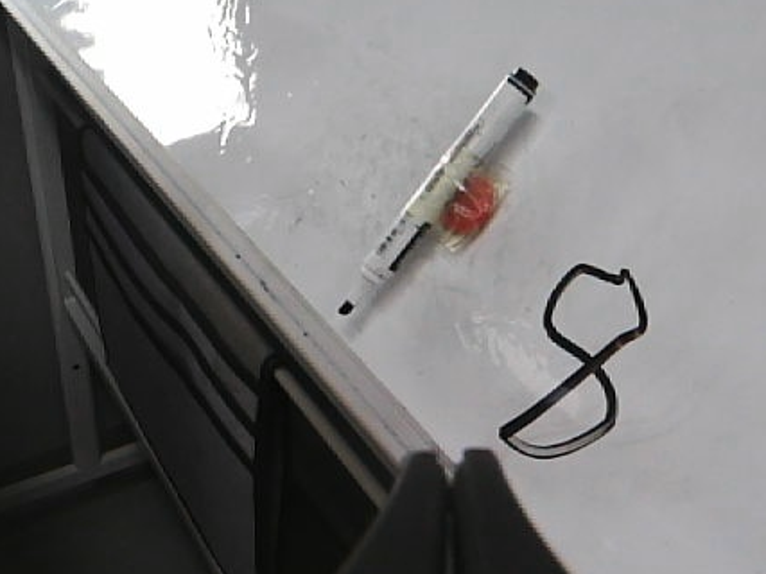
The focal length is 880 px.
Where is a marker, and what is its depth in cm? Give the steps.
Location: (515, 90)
Edges: (339, 313), (530, 74)
Apparent size = √((530 - 339)² + (313 - 74)²) = 306 px
Actual size ≈ 14.2 cm
Depth = focal length × actual size / apparent size = 880 × 14.2 / 306 = 40.8 cm
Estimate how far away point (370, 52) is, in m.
0.49
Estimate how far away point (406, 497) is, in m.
0.10
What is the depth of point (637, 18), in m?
0.40
